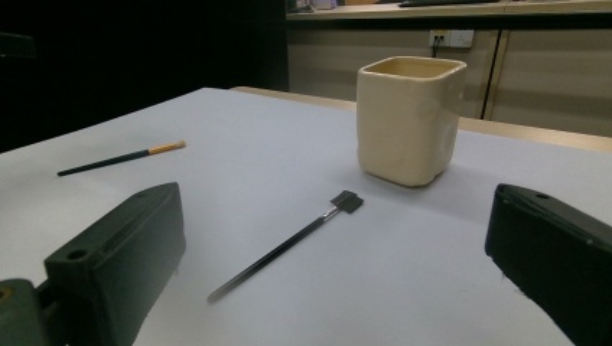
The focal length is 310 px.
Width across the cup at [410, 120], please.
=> Close to 9.9 cm.
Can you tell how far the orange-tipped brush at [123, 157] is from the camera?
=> It's roughly 42.1 cm from the lens.
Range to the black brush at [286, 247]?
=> The depth is 25.4 cm.
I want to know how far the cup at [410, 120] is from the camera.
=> The cup at [410, 120] sits about 27.3 cm away.
